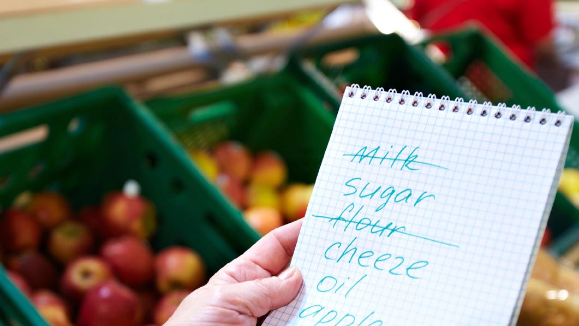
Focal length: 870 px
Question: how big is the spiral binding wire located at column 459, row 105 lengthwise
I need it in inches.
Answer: around 5.8 inches

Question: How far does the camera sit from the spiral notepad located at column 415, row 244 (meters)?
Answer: around 0.578 meters

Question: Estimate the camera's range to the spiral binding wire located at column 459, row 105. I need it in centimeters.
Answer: around 58.0 centimeters

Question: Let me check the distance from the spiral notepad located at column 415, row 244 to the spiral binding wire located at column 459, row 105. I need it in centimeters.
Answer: around 9.8 centimeters

